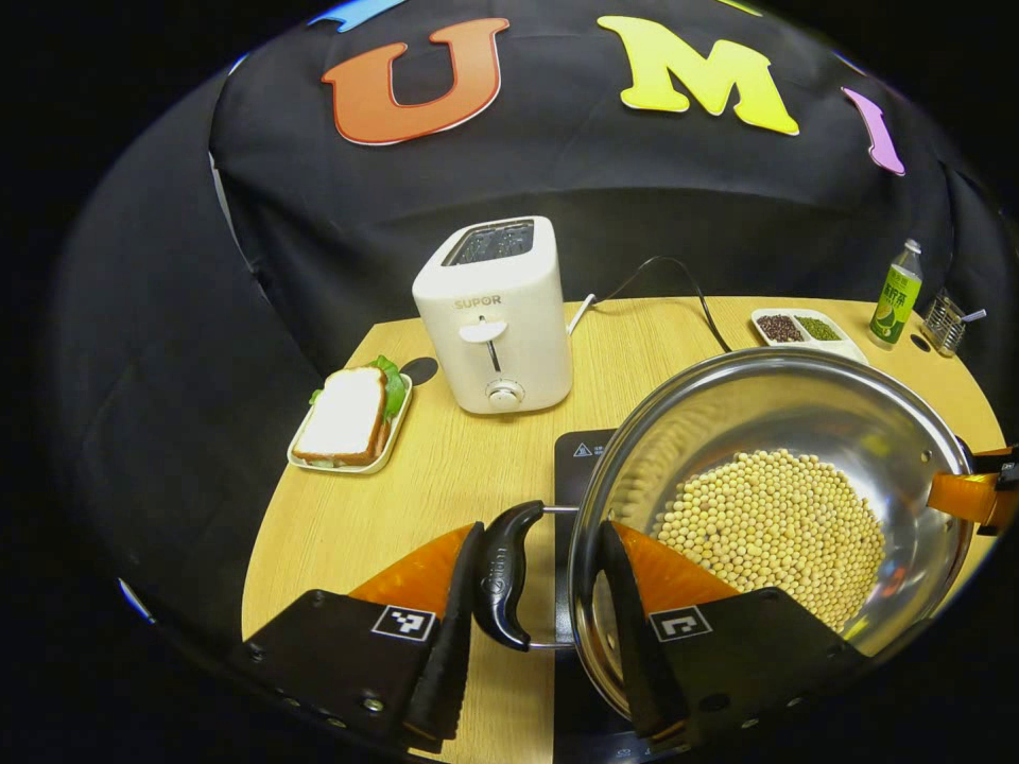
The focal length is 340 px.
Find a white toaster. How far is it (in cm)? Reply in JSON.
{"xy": [497, 313], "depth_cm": 24.2}
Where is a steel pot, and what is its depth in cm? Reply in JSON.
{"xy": [778, 424], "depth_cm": 19.6}
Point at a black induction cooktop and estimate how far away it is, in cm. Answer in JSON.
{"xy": [582, 456], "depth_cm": 23.5}
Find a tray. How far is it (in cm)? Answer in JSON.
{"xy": [375, 466], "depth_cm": 27.2}
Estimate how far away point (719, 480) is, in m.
0.196
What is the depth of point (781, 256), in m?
0.490
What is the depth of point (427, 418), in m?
0.337
